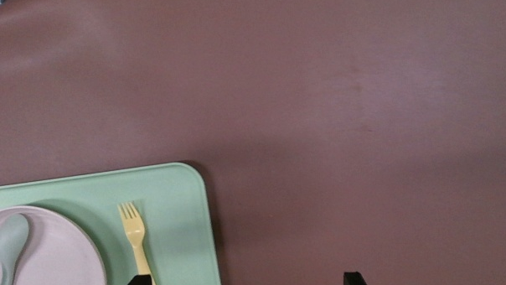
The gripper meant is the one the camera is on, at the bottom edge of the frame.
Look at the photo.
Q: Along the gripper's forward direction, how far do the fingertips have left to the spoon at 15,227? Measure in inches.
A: about 9.0 in
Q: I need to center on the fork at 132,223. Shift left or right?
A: left
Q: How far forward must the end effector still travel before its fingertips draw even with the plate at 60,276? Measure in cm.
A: about 24.8 cm
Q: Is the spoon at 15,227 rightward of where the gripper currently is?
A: nope
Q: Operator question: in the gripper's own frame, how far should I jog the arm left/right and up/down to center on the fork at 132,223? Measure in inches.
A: 6.3 in to the left; 1.9 in down
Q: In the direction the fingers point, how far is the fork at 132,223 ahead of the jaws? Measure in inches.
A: about 9.6 in
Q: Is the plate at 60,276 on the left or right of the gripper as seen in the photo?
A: left
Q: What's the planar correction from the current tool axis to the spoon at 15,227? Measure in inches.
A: 11.8 in to the left; 2.0 in down
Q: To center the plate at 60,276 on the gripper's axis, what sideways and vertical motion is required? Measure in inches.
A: 10.3 in to the left; 4.8 in down
